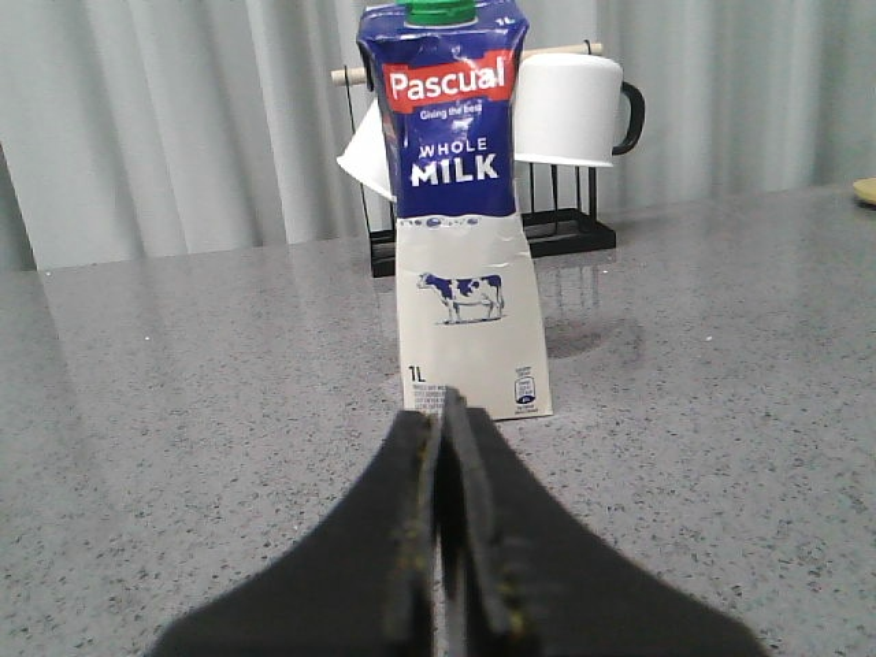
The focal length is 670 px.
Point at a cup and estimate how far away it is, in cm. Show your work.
Position in the image: (567, 101)
Edge pixels: (574, 164), (584, 55)
Size in the image = sqrt((584 - 574)^2 + (164 - 55)^2) = 109 px
Real size ≈ 8.5 cm
Depth = focal length * real size / size in the image = 670 * 8.5 / 109 = 52.2 cm
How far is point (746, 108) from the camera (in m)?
0.764
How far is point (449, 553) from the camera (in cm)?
11.0
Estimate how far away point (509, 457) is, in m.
0.096
